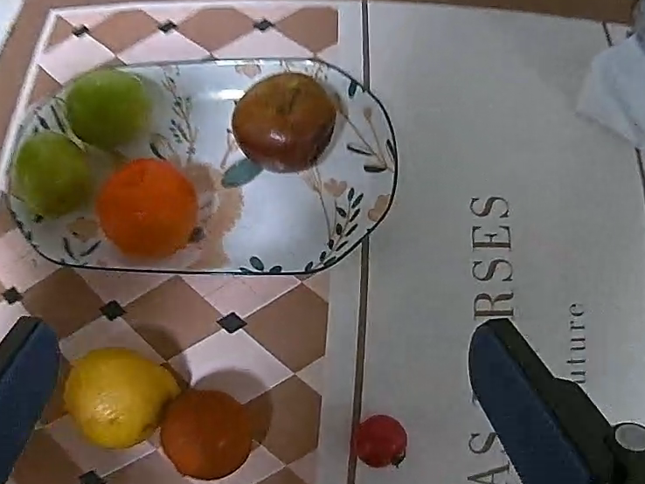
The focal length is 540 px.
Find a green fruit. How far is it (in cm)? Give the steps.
Location: (107, 102)
Edges: (108, 69), (108, 149)
Span in pixels = 149 - 69 = 80 px
Physical span ≈ 5.6 cm
Distance = focal length × physical span / span in pixels = 540 × 5.6 / 80 = 37.8 cm
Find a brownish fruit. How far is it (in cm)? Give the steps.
Location: (282, 121)
Edges: (250, 158), (322, 86)
Span in pixels = √((322 - 250)² + (158 - 86)²) = 102 px
Physical span ≈ 6.3 cm
Distance = focal length × physical span / span in pixels = 540 × 6.3 / 102 = 33.4 cm
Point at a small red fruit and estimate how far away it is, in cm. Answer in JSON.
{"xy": [379, 441], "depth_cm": 27.7}
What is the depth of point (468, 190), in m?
0.358
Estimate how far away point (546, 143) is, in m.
0.365
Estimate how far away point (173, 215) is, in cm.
32.1
